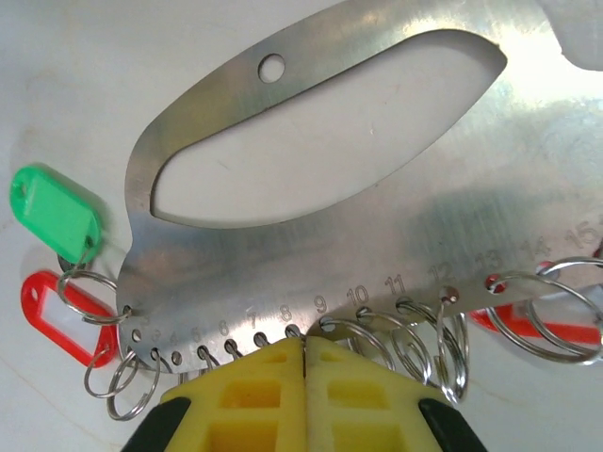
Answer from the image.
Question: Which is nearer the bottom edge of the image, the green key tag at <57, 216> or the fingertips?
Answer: The fingertips.

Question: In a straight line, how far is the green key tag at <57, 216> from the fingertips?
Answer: About 10 cm.

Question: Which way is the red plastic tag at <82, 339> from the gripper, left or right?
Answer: Left.

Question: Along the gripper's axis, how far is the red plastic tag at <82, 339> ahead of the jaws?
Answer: About 3 cm.

